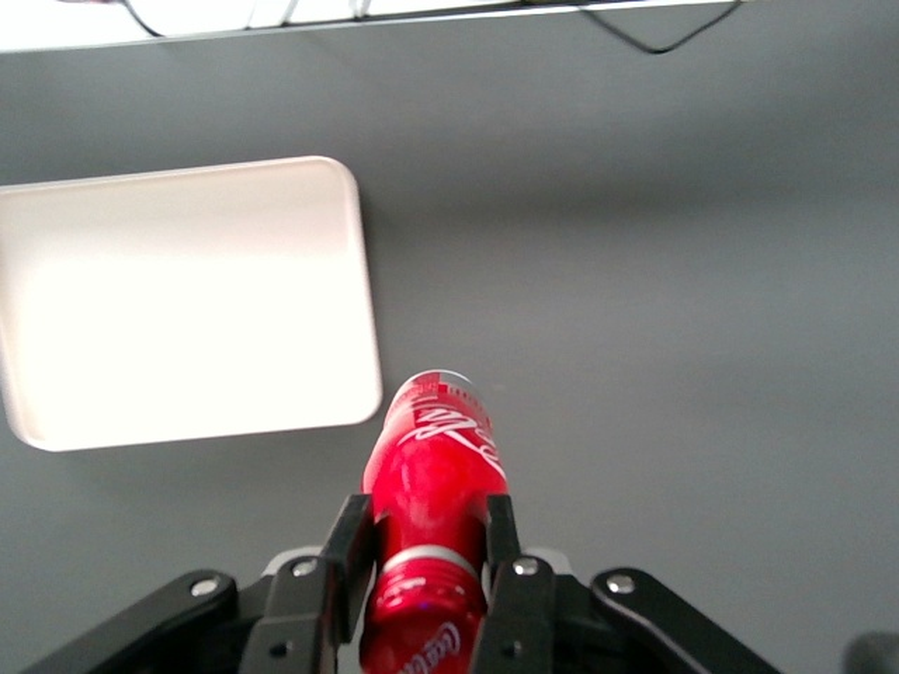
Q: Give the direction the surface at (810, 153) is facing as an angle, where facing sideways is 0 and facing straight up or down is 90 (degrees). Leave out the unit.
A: 90
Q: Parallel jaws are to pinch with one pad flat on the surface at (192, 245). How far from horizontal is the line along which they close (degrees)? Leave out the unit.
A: 89
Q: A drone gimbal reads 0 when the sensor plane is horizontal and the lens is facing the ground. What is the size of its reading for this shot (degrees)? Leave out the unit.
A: 6
